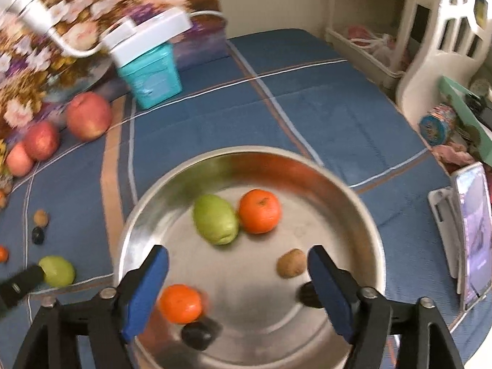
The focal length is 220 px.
Viewed upside down, would the dark plum look lower in the photo than the brown kiwi?
No.

Which way, right or left in the camera's view, would the brown kiwi move if kicked on the side turned away from the dark plum?
Left.

With the origin at the brown kiwi and x increasing to the left in the image, is the green fruit at pixel (215, 219)'s x coordinate positive or negative?
Positive.

